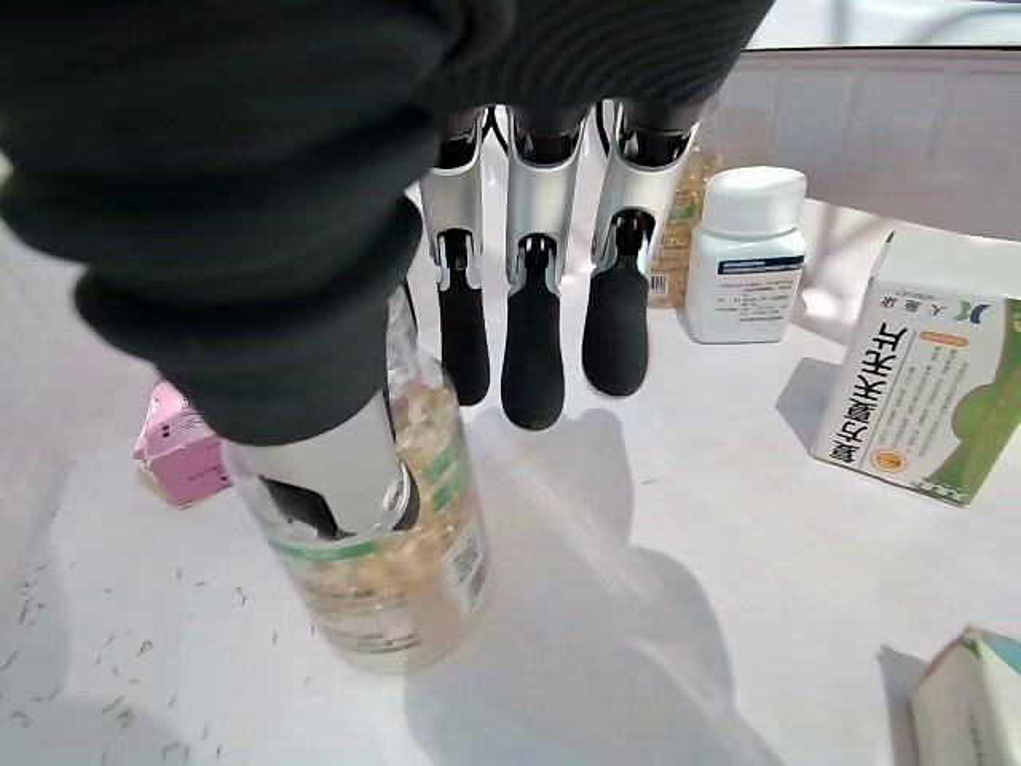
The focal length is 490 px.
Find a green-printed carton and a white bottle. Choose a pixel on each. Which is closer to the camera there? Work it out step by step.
Green-printed carton: pixel (926, 391), depth ≈ 13.5 cm
White bottle: pixel (748, 257), depth ≈ 20.3 cm
Depths: 13.5 < 20.3
Answer: green-printed carton
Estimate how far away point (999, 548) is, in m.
0.13
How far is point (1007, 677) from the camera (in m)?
0.08
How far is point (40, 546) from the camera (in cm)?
20.0
